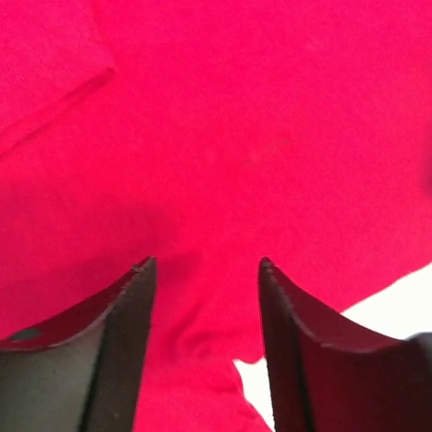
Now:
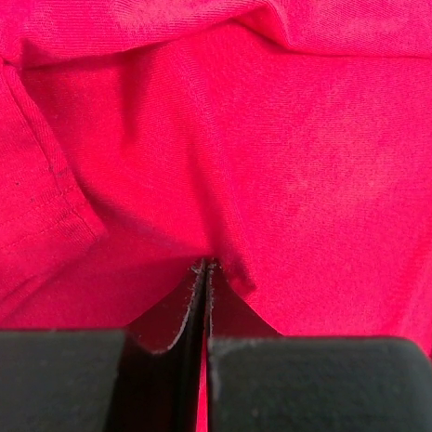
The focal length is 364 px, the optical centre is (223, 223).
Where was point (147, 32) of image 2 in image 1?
out of view
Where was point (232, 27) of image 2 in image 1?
out of view
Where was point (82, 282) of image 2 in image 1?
[44, 161]
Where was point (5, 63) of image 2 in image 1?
out of view
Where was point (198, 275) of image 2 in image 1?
on the gripper
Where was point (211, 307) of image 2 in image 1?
on the gripper
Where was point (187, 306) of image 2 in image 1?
on the gripper
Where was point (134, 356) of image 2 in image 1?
on the gripper
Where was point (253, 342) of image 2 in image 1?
on the gripper
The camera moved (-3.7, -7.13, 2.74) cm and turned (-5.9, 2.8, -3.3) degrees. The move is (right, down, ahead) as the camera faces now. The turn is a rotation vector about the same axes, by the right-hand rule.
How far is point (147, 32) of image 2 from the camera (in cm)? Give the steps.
Match in image 1: out of view, so can't triangulate
Estimated depth ≈ 10.9 cm
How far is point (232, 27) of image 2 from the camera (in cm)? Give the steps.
Match in image 1: out of view, so can't triangulate
Estimated depth ≈ 12.5 cm
